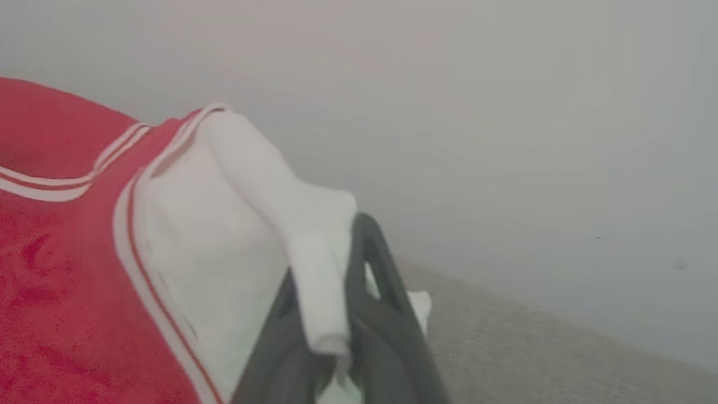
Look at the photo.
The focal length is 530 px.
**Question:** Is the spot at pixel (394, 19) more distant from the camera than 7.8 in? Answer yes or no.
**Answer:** yes

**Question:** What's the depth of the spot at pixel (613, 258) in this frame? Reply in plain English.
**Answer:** The spot at pixel (613, 258) is at a depth of 45.2 cm.

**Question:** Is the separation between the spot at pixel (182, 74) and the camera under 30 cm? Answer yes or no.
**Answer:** no

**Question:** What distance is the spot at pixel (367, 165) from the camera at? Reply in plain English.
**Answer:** The camera is separated from the spot at pixel (367, 165) by 45.5 cm.

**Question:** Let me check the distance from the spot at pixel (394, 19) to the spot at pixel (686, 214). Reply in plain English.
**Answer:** The real-world distance between the spot at pixel (394, 19) and the spot at pixel (686, 214) is approximately 26.0 cm.

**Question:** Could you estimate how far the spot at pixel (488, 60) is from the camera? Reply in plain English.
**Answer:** From where the picture was taken, the spot at pixel (488, 60) is about 36.2 cm away.

